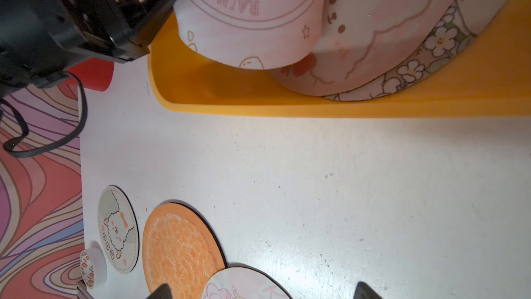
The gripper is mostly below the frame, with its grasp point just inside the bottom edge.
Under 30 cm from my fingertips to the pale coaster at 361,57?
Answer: Yep.
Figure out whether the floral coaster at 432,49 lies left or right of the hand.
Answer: Right.
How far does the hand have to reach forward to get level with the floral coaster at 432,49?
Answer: Roughly 12.0 cm.
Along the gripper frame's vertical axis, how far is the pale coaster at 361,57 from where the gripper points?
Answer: 9.5 cm up.
